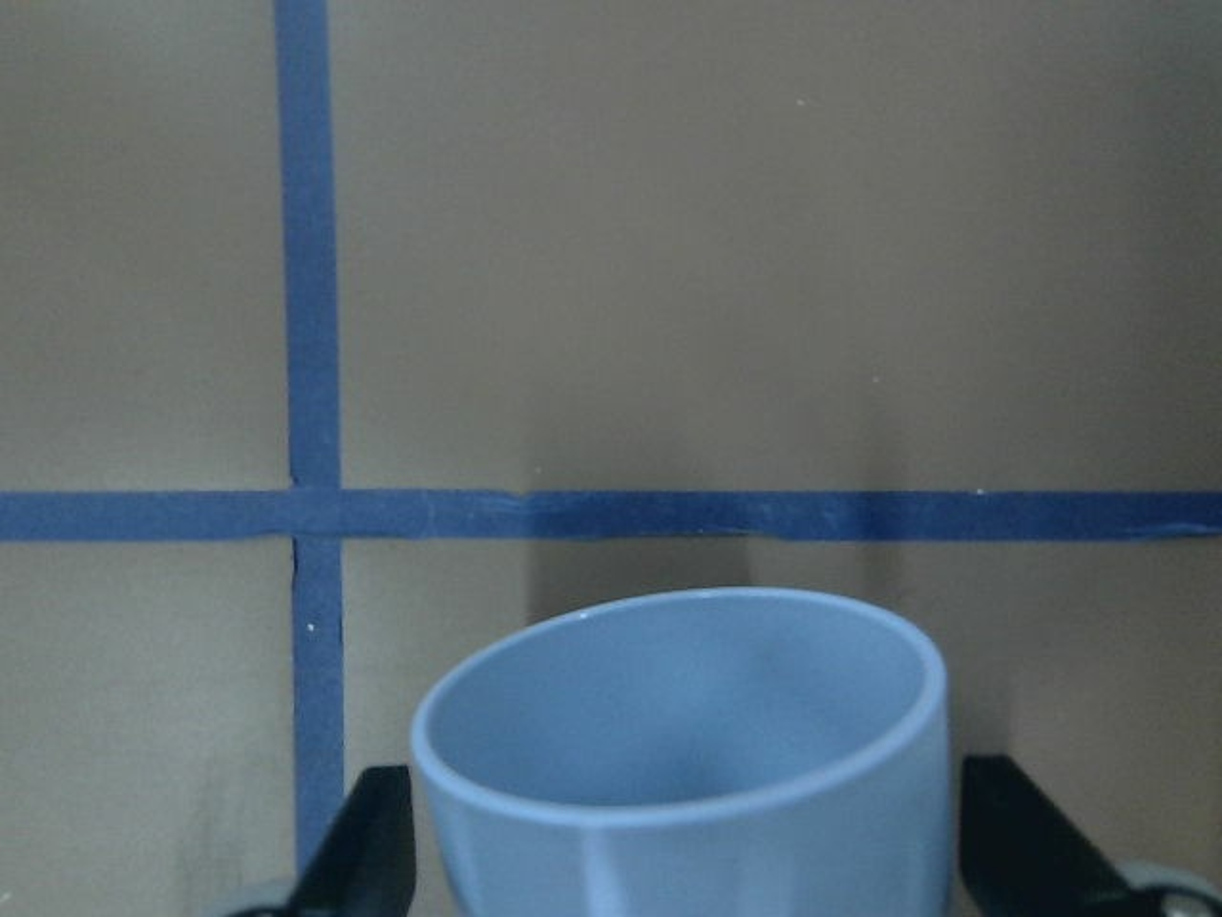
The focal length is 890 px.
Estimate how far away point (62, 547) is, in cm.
17.7
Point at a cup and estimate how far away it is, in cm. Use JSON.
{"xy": [682, 753], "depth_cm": 16.7}
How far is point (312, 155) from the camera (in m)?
0.17
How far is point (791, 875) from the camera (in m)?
0.13
